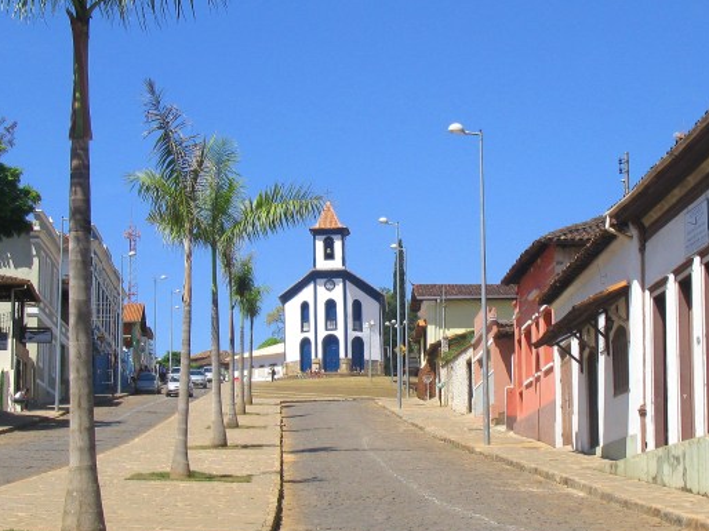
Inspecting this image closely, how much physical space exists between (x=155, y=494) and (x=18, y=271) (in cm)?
4404

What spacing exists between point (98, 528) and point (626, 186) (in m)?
33.5

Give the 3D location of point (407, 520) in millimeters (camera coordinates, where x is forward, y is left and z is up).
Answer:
(13737, -572, -2750)

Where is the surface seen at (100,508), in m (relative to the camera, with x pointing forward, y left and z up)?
(9.51, 1.91, -1.83)

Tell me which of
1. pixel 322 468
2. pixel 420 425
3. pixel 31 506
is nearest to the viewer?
pixel 31 506

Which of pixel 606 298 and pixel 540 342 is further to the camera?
pixel 540 342

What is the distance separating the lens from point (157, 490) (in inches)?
647

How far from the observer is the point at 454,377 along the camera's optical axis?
2233 inches

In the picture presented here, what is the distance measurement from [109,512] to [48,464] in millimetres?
10937

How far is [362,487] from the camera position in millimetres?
18731

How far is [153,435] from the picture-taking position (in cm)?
3509

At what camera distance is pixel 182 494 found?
51.8ft

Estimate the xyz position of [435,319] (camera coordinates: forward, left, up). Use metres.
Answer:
(76.69, -4.83, -3.23)

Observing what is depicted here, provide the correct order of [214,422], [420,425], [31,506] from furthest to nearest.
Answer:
[420,425] → [214,422] → [31,506]

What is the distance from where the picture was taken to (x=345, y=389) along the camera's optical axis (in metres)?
79.1

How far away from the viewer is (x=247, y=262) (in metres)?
43.2

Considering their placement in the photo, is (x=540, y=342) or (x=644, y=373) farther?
(x=540, y=342)

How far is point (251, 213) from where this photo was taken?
25150mm

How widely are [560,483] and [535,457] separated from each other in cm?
664

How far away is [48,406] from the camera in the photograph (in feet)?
186

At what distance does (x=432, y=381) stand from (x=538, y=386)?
32.2 m

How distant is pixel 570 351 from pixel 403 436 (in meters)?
7.60

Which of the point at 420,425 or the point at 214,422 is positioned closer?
the point at 214,422
